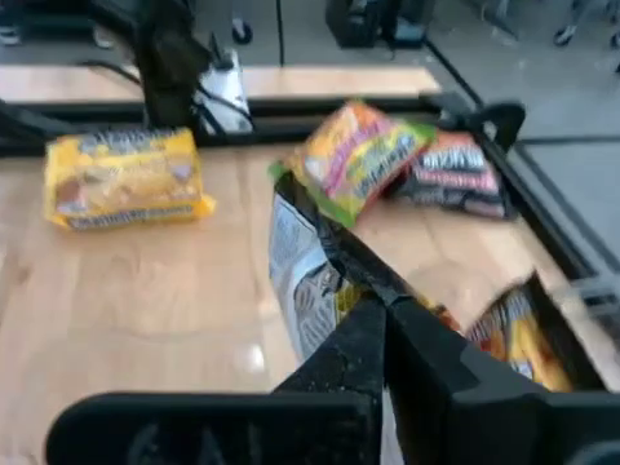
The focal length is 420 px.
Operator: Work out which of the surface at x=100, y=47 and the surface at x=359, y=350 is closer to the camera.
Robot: The surface at x=359, y=350
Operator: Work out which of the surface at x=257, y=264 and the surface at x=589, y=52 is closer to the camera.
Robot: The surface at x=257, y=264
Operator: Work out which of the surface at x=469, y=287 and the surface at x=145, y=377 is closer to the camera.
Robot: The surface at x=145, y=377
